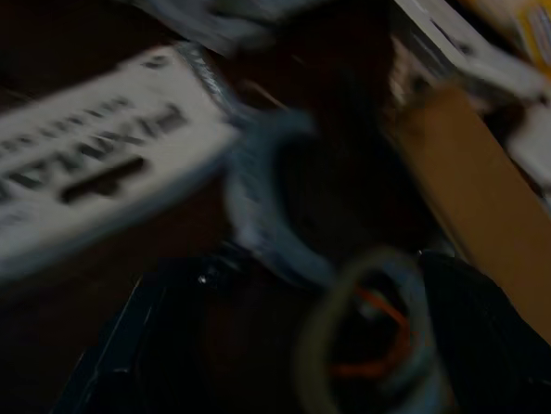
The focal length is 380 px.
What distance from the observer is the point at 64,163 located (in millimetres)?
121

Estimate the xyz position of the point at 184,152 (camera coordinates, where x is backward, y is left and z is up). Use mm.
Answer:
(-131, 32, 19)

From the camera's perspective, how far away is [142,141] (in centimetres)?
13.0

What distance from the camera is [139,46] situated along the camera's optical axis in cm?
15.4

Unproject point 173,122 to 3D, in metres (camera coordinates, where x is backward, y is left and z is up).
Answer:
(-0.137, 0.037, 0.031)

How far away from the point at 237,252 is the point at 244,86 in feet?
0.234

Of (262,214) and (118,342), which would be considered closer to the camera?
(118,342)

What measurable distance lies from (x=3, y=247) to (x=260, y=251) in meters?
0.074

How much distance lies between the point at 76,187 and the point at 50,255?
22 millimetres

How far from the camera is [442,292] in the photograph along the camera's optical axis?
90mm

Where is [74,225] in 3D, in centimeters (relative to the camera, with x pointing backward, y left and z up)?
(-11.2, 6.0, -0.5)

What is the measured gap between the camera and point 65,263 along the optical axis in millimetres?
114

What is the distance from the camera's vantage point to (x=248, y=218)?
0.125 meters

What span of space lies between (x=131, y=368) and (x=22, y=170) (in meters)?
0.086

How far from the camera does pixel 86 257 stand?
0.116 metres

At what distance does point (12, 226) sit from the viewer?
0.108m

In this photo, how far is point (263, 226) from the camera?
12.4cm

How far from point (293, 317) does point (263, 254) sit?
0.023 m

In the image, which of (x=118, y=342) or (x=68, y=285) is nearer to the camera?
(x=118, y=342)

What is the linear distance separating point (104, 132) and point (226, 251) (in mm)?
59
